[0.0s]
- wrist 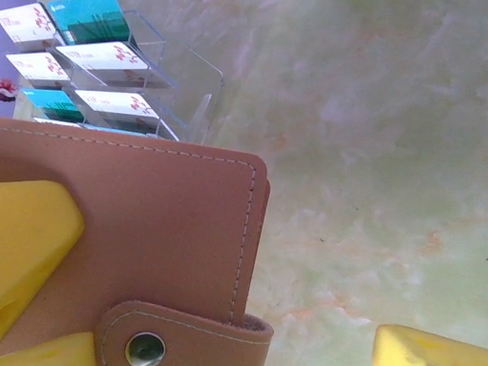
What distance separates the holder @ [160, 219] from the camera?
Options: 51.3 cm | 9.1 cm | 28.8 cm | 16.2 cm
9.1 cm

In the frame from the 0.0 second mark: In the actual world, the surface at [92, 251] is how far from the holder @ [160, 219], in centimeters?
1.8 cm

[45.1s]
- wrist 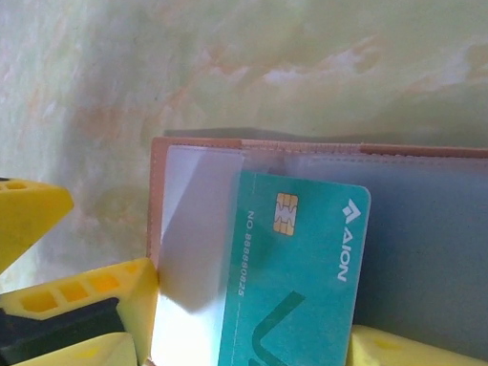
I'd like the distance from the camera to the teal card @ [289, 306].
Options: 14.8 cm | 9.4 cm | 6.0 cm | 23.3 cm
9.4 cm

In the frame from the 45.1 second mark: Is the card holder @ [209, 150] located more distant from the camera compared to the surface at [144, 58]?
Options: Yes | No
No

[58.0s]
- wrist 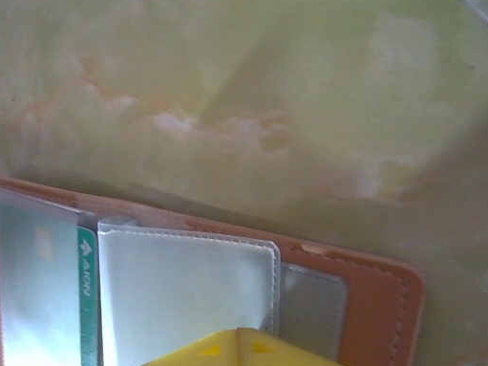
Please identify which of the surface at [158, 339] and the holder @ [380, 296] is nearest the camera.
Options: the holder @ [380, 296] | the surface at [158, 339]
the holder @ [380, 296]

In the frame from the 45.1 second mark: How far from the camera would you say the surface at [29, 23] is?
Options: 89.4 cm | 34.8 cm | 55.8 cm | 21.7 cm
34.8 cm

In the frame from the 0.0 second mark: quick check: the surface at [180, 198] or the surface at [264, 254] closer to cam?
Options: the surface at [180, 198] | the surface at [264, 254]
the surface at [180, 198]

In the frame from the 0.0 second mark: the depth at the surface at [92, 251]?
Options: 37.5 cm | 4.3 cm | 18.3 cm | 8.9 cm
8.9 cm

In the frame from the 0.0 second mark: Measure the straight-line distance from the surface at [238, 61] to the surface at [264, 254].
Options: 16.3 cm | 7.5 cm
16.3 cm

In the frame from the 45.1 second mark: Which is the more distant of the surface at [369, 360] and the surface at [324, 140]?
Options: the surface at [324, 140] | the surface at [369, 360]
the surface at [324, 140]

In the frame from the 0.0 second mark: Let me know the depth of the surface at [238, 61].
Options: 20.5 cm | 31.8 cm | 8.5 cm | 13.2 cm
31.8 cm

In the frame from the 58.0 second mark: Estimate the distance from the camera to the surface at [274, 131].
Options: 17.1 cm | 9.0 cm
9.0 cm

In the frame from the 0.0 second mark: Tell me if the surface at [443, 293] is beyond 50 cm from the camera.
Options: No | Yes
No

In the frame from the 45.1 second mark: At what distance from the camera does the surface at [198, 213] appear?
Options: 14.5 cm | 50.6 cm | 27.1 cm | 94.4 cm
14.5 cm

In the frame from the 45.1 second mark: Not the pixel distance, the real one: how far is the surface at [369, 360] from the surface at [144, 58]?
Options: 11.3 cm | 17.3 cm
17.3 cm

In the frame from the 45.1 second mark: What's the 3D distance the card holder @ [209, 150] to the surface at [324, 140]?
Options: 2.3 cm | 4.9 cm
4.9 cm

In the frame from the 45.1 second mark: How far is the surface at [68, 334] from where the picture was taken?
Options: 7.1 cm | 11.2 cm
11.2 cm

